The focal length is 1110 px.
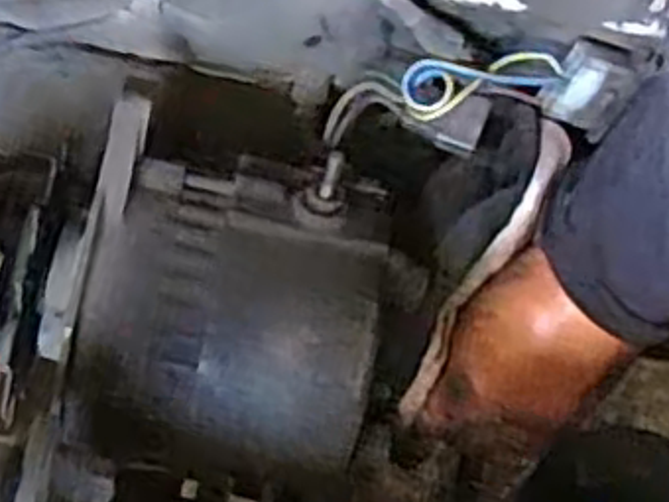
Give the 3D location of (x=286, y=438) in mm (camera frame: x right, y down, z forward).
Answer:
(-17, 63, 386)

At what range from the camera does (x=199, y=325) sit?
0.390 metres

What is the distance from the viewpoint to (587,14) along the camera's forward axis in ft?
1.289

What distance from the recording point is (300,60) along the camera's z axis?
0.460 m

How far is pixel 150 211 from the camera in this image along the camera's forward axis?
1.304 feet

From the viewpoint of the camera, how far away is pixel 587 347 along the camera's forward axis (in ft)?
1.243

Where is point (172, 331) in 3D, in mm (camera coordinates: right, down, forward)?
(-57, 28, 388)

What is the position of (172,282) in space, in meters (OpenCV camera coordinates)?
(-0.058, 0.011, 0.393)

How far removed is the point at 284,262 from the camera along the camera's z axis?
40.2 centimetres

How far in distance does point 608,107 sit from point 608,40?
2.5cm

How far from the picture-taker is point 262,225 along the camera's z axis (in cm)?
40.6

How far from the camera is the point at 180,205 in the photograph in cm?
40.2

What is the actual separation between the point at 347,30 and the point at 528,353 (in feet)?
0.452

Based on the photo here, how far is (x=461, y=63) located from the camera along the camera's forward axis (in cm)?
39.3
